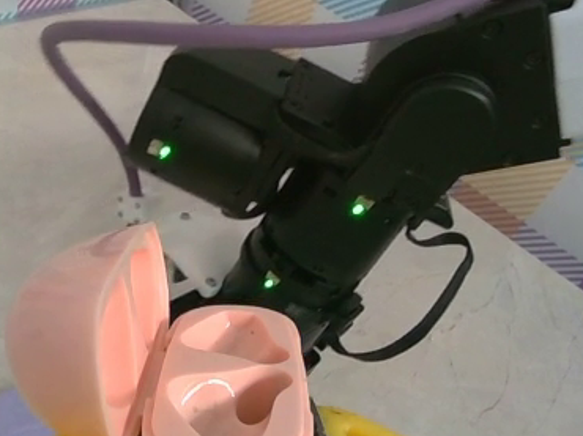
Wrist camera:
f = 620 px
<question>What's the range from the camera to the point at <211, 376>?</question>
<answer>Approximately 0.078 meters</answer>
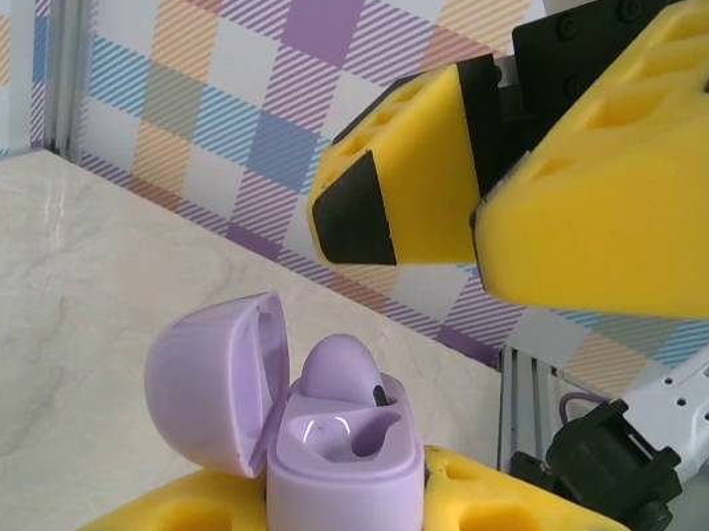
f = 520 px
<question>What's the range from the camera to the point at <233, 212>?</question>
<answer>Approximately 0.779 meters</answer>
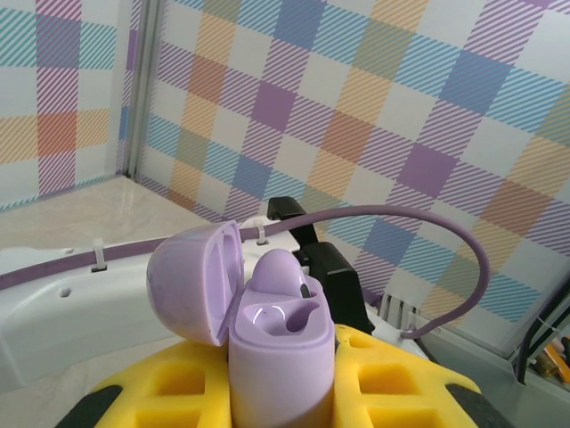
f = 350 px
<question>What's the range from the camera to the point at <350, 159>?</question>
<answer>Approximately 0.746 meters</answer>
